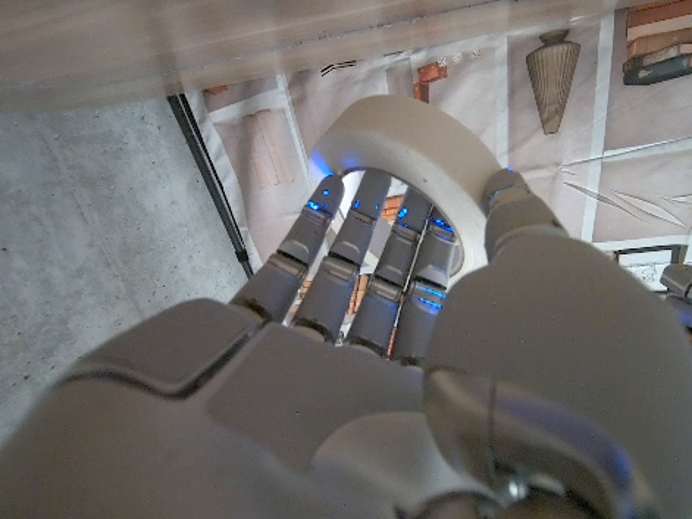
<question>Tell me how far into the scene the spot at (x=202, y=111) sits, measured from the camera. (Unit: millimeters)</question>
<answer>676 mm</answer>
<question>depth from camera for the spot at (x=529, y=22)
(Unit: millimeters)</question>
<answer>443 mm</answer>
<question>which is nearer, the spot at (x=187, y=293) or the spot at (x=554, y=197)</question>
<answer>The spot at (x=554, y=197)</answer>
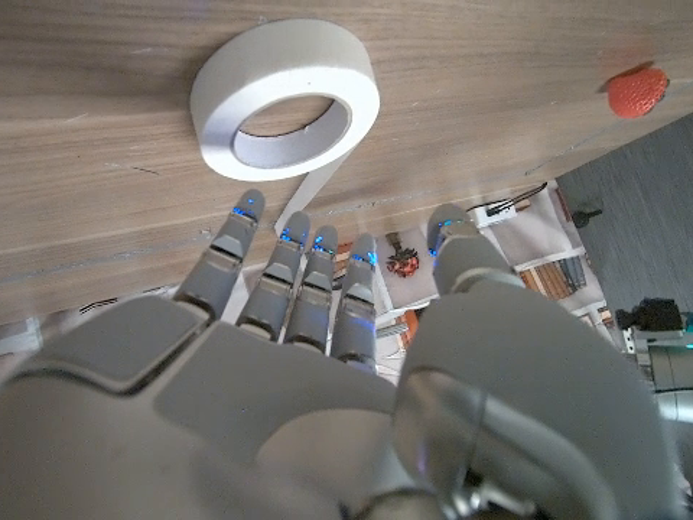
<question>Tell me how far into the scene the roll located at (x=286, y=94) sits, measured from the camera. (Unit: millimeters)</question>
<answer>167 mm</answer>
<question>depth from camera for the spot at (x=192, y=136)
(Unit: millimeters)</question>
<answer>214 mm</answer>
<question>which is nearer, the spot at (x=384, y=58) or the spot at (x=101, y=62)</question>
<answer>The spot at (x=101, y=62)</answer>
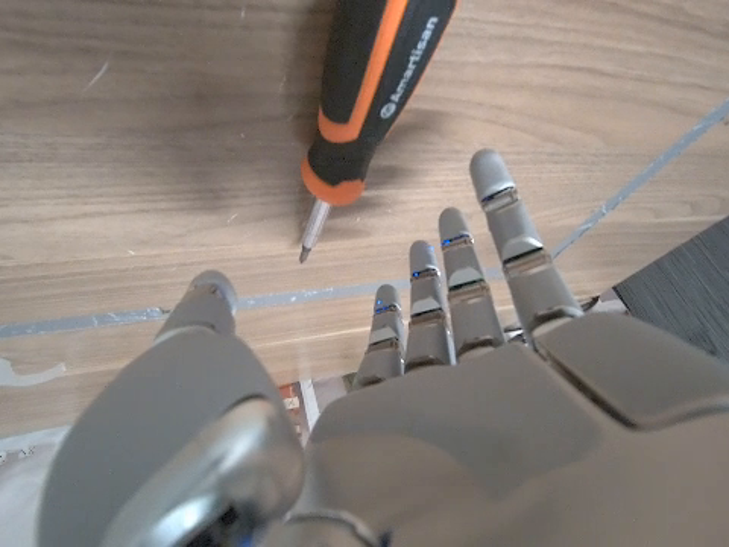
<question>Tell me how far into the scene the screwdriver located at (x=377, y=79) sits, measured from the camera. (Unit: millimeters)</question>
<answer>122 mm</answer>
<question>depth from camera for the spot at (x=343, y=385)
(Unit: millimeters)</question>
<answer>545 mm</answer>
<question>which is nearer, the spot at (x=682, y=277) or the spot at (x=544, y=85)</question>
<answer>The spot at (x=544, y=85)</answer>
